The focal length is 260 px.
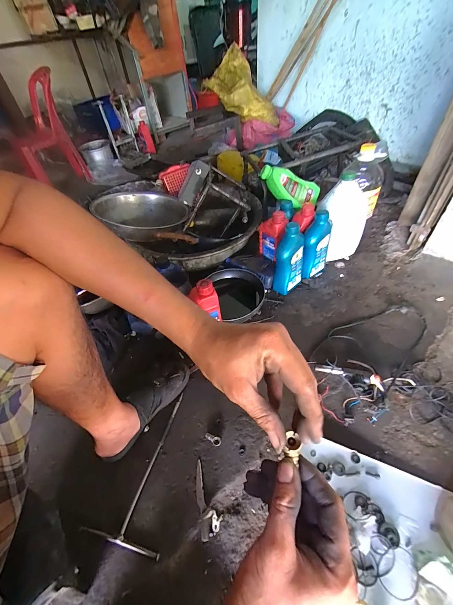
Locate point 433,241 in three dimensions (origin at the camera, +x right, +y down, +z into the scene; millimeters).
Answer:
(743, -220, 925)

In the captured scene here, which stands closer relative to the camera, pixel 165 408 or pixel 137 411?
pixel 137 411

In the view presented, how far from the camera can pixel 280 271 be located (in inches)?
35.05

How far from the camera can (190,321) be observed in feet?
0.896

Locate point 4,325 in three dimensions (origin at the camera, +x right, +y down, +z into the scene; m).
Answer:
(-0.223, 0.023, 0.259)

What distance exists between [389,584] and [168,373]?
1.916ft

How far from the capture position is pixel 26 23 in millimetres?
1677

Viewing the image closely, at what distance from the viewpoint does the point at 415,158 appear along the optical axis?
4.469ft

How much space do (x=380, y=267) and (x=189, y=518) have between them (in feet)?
3.168

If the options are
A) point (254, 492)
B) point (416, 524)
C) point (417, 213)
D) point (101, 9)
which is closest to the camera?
point (254, 492)

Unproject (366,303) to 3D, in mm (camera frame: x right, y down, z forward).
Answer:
(459, 3, 845)

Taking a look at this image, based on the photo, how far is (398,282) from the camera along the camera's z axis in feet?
2.913

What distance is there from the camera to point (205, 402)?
68.2cm

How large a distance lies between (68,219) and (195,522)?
58.8 centimetres

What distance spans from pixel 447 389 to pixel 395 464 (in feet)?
0.771

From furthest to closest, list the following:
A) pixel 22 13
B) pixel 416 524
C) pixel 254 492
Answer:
pixel 22 13
pixel 416 524
pixel 254 492

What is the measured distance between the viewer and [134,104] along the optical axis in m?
1.921

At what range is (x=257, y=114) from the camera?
1.519m

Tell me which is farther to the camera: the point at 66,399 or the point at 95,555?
the point at 95,555

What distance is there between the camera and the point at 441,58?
3.504 feet

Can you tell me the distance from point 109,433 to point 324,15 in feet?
6.276

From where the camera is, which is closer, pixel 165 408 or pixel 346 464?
pixel 346 464

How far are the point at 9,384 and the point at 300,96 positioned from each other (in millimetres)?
1936
